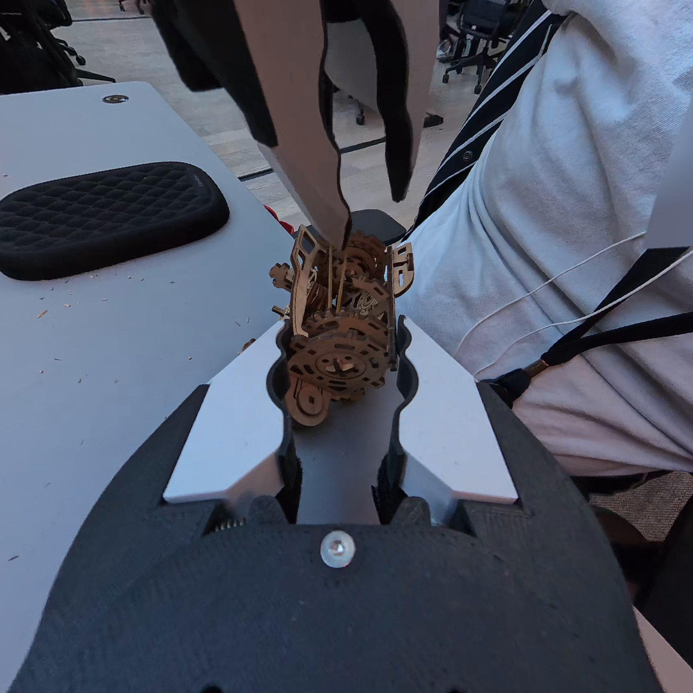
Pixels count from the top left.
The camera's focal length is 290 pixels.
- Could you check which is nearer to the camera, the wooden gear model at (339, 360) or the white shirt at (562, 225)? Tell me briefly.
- The wooden gear model, I think.
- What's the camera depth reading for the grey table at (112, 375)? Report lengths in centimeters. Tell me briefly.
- Roughly 18.4 cm.
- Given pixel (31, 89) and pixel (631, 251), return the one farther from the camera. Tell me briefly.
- Pixel (31, 89).
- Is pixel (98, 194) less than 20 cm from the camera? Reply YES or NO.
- NO
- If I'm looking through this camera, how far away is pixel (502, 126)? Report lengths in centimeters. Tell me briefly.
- Roughly 24.7 cm from the viewpoint.
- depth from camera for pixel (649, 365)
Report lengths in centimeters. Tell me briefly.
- About 17.8 cm.
